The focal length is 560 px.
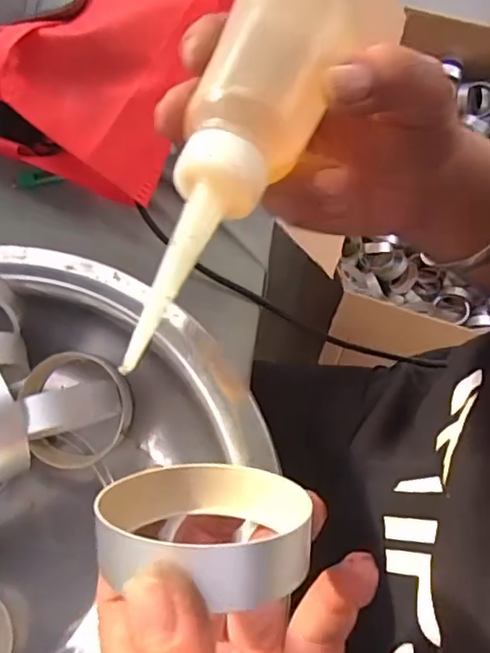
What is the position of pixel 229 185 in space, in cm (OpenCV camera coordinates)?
(-0.5, -4.6, 18.0)

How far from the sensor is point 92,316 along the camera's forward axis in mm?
328

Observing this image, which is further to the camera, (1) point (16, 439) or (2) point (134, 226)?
(2) point (134, 226)

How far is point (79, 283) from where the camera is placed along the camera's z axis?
32.7 centimetres

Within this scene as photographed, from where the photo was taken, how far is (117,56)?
1.210ft

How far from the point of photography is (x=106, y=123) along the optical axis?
377 mm

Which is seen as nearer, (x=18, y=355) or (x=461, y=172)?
(x=461, y=172)

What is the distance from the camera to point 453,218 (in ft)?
0.950

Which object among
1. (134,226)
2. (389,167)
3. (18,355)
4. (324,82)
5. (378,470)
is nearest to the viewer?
(324,82)

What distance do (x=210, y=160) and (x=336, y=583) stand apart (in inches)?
5.52

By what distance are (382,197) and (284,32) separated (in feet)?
0.289

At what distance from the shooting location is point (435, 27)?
978 millimetres

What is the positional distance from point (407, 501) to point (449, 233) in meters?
0.145

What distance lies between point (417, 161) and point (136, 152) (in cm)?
20.9

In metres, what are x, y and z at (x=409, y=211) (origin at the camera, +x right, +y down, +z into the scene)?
(0.079, -0.056, 0.273)

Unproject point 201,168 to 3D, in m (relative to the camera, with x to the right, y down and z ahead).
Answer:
(-0.014, -0.051, 0.177)

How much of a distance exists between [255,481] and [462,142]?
0.175 meters

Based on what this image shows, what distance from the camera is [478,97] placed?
1.059 meters

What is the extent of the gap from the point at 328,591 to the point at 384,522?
0.465ft

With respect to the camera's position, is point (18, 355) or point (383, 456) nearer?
point (18, 355)

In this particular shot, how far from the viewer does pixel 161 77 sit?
37.4 centimetres

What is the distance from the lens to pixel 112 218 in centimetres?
42.2

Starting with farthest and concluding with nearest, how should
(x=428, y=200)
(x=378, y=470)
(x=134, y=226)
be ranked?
1. (x=134, y=226)
2. (x=378, y=470)
3. (x=428, y=200)
